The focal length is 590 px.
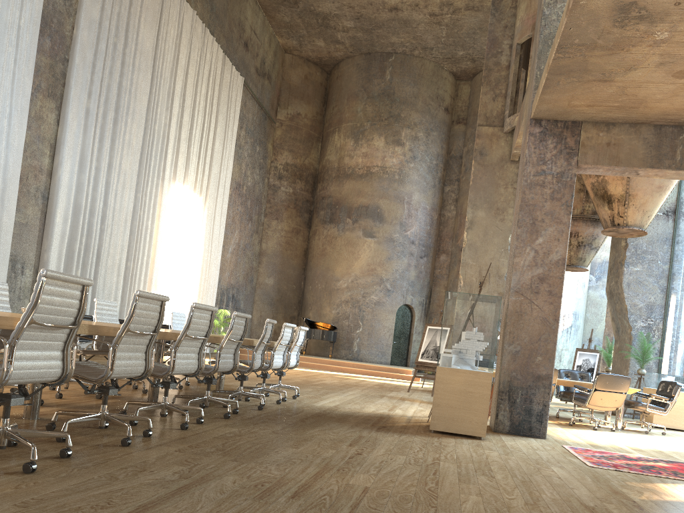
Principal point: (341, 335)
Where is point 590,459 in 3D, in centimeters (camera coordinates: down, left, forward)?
(120, -243, 573)

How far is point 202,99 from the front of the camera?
15.6 metres

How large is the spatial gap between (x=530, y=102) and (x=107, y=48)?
331 inches

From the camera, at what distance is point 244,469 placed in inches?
140

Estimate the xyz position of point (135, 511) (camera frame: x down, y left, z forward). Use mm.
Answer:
(759, 892, 2540)

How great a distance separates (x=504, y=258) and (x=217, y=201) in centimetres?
849

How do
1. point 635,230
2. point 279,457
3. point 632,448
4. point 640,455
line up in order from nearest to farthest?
point 279,457
point 640,455
point 632,448
point 635,230

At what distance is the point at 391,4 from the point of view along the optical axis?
18276mm

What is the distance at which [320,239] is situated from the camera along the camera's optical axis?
72.5 feet

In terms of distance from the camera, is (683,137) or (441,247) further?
(441,247)

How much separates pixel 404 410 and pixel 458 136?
55.8 ft

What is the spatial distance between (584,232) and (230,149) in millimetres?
10460

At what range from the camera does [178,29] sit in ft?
45.8

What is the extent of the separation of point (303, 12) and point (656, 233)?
13.3 meters

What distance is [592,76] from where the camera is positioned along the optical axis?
5.99 meters

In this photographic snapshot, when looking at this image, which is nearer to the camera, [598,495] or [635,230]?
[598,495]

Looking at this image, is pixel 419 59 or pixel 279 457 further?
pixel 419 59

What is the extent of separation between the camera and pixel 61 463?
10.5ft

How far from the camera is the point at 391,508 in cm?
308

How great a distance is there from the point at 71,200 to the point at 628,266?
1157 cm

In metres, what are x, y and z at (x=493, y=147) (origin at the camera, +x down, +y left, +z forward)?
(-4.53, -3.63, 14.09)

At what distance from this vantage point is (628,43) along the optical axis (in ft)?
17.5

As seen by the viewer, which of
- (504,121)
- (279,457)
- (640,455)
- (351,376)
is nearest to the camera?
(279,457)
